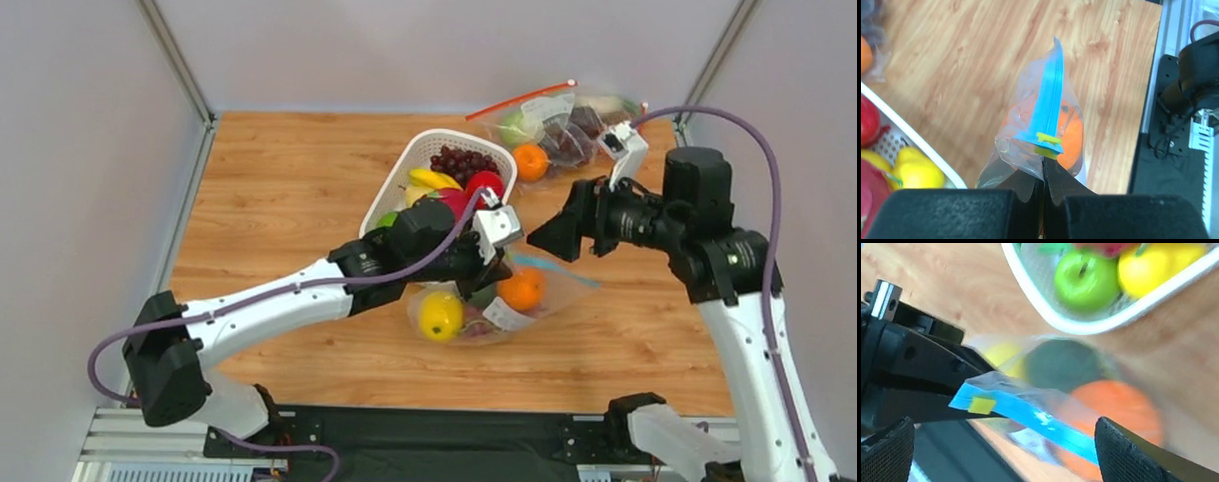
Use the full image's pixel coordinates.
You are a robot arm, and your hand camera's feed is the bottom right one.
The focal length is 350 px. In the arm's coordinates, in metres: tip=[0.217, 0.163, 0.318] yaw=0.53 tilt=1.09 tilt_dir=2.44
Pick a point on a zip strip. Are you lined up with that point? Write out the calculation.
Zip strip: pixel (1035, 418)
Where the gripper would land if it went straight down: (1069, 423)
Gap right in the picture ≈ -0.018 m
Gap up in the picture ≈ 0.003 m
Picture right, in the arm's axes = (cos(yaw), sin(yaw)) = (cos(0.53), sin(0.53)) = (0.863, 0.506)
Picture up, in the arm's axes = (-sin(yaw), cos(yaw)) = (-0.506, 0.863)
Move = gap right × picture right + gap up × picture up = -0.018 × (0.863, 0.506) + 0.003 × (-0.506, 0.863) = (-0.017, -0.007) m
Target = tip + move = (0.217, 0.163) + (-0.017, -0.007) = (0.200, 0.156) m
Length of the move = √((-0.017)² + (-0.007)²) = 0.018 m
Lined up (within 0.02 m)? 0.018 < 0.02, so yes
